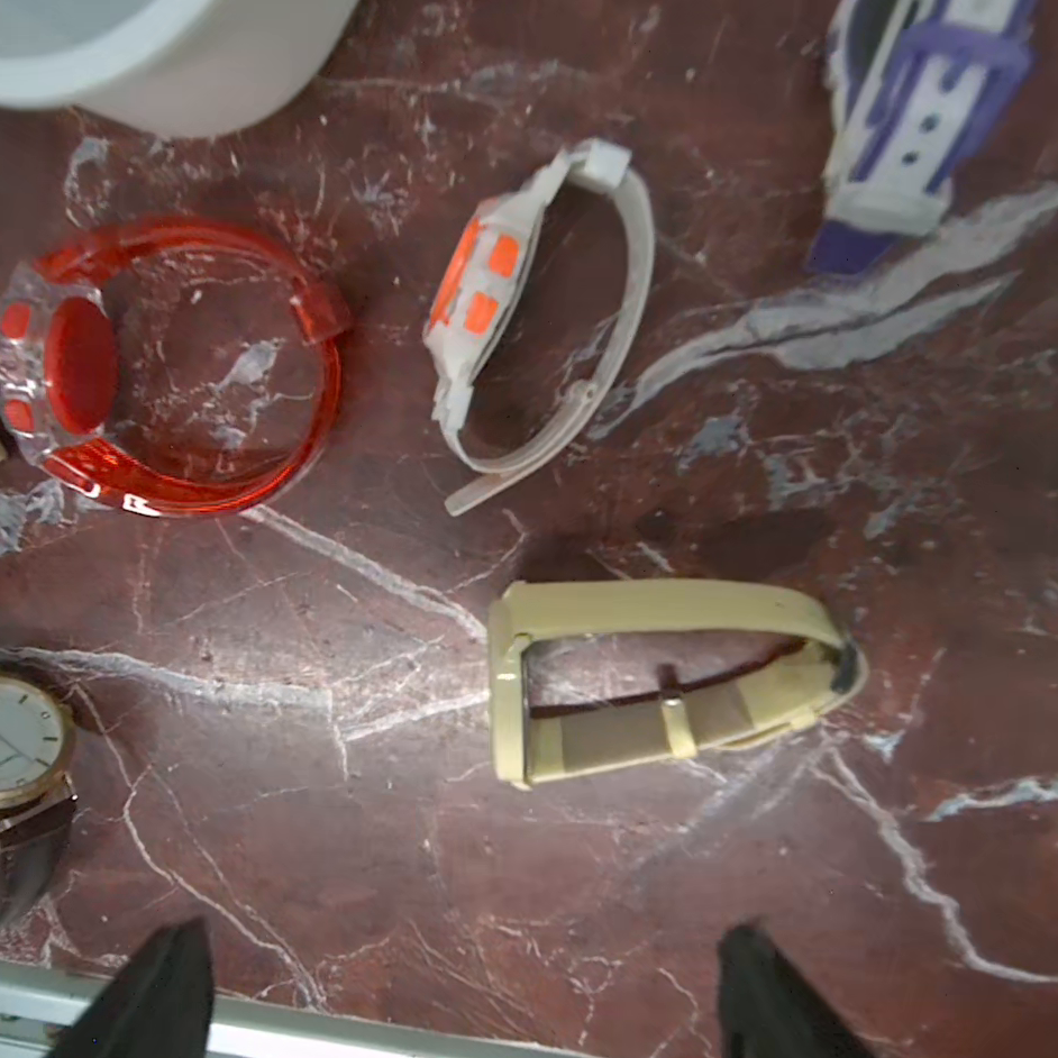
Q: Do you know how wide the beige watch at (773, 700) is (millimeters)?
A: 38 mm
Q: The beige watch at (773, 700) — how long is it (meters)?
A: 0.077 m
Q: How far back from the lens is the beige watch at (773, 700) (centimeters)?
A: 16.5 cm
